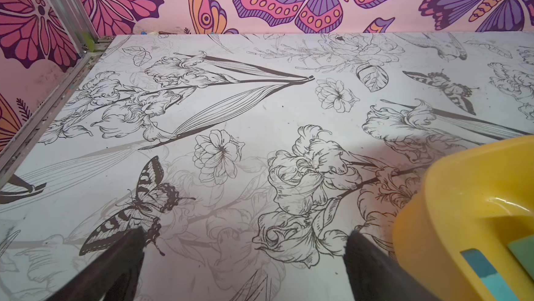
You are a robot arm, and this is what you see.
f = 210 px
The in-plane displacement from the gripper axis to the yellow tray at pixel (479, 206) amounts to 8.0 inches right and 2.1 inches down.
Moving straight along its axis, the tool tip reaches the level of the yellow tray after 2.7 inches.
